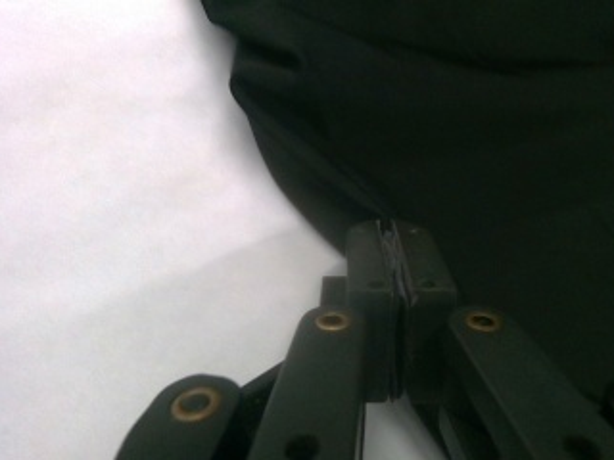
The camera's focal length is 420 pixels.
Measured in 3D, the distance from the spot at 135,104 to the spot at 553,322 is 13 cm.
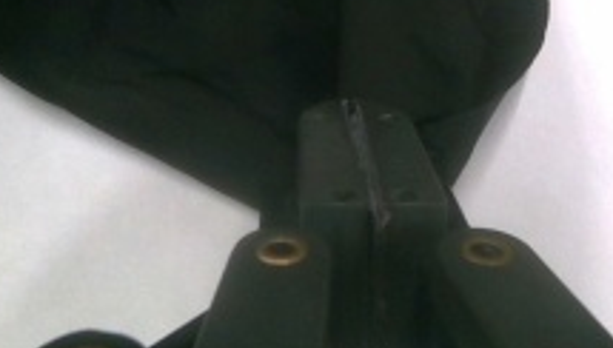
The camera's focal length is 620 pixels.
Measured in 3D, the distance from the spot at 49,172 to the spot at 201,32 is 4 cm.
